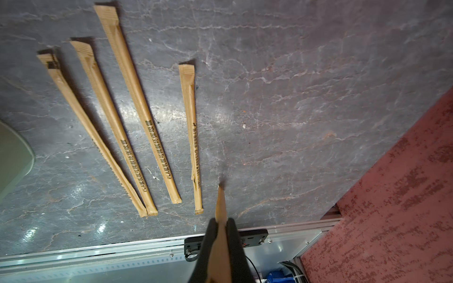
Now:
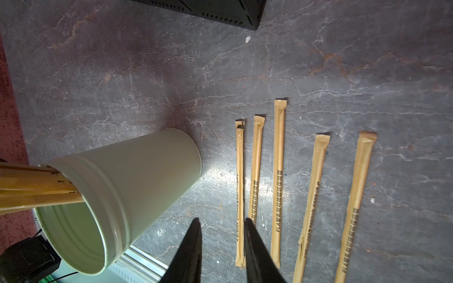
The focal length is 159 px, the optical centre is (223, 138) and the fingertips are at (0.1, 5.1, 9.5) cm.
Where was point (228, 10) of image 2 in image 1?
out of view
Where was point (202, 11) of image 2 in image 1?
out of view
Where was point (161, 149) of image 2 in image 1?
out of view
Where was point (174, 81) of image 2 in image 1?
out of view
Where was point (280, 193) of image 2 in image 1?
[158, 144]
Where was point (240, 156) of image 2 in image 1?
[81, 113]
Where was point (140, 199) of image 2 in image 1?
out of view
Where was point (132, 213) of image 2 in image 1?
out of view
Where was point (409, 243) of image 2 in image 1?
[269, 149]
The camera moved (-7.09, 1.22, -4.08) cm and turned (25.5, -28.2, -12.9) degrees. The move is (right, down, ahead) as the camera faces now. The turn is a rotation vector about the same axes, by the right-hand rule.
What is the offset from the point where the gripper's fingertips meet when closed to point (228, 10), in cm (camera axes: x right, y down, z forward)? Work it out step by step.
In image 1: out of view, so can't triangulate
Depth by eye ≈ 16.4 cm
Right of the camera ≈ 0.5 cm
Down from the camera ≈ -12.3 cm
From the fingertips = (right, down, depth) − fingertips = (0.5, -12.3, 16.4) − (0.1, 5.1, 9.5) = (0.4, -17.4, 6.9) cm
Between the fingers? no
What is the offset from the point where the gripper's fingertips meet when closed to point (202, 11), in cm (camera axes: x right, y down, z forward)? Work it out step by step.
In image 1: out of view, so can't triangulate
Depth by eye ≈ 19.0 cm
Right of the camera ≈ -2.5 cm
Down from the camera ≈ -14.2 cm
From the fingertips = (right, down, depth) − fingertips = (-2.5, -14.2, 19.0) − (0.1, 5.1, 9.5) = (-2.6, -19.3, 9.5) cm
Between the fingers? no
